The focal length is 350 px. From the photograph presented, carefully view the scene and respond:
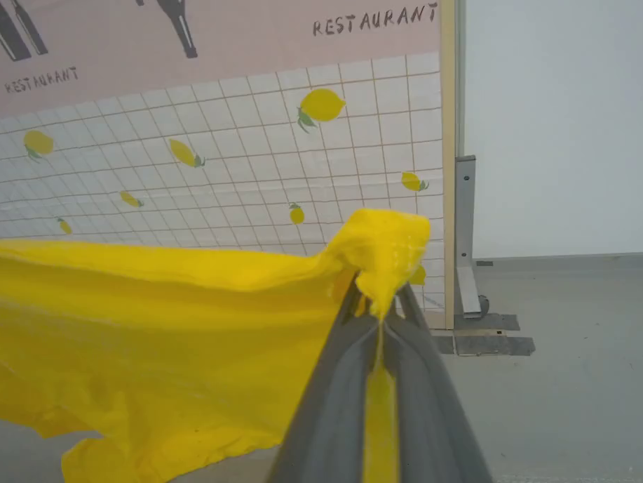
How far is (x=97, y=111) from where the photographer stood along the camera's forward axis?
664 mm

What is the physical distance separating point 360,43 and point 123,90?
416 millimetres

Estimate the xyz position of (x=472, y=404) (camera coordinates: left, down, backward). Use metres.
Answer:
(-0.306, 0.330, -0.666)

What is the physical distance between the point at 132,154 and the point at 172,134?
0.107m

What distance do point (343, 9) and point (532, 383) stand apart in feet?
2.486

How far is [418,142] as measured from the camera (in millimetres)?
548

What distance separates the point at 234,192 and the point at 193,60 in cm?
23.6

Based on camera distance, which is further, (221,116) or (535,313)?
(535,313)

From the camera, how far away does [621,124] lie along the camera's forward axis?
59.4 cm

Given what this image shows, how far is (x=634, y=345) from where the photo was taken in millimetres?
651

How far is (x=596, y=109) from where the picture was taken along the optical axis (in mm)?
590

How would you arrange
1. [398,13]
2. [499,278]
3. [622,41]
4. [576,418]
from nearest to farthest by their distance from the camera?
[398,13]
[622,41]
[576,418]
[499,278]

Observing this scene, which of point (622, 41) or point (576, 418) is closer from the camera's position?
point (622, 41)

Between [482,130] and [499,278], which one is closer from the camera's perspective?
[482,130]

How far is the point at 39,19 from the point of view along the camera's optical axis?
58.0 cm

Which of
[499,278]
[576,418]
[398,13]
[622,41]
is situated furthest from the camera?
[499,278]

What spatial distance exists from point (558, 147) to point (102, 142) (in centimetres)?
90.2

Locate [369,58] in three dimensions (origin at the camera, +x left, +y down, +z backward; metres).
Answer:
(-0.071, -0.266, -0.495)

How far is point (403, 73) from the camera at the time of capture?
494 mm

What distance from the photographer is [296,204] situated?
0.686 meters

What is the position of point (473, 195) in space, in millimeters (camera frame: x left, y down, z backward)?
(-348, -105, -752)

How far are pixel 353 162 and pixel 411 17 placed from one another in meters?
0.233

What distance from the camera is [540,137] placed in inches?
25.59
